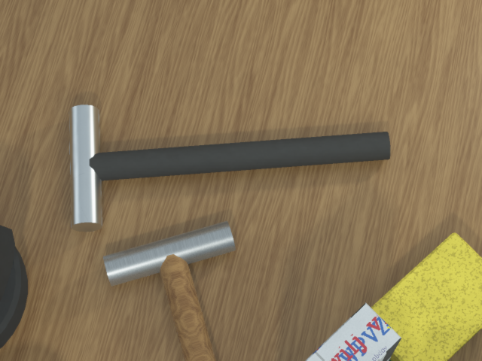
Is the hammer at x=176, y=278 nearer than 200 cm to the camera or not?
yes
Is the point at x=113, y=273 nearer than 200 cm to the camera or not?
yes
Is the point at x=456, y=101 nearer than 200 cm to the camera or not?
yes
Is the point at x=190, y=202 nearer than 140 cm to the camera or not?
yes
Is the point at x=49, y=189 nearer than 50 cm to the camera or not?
no
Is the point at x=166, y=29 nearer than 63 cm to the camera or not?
no
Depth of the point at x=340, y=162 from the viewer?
About 95.0 cm from the camera.
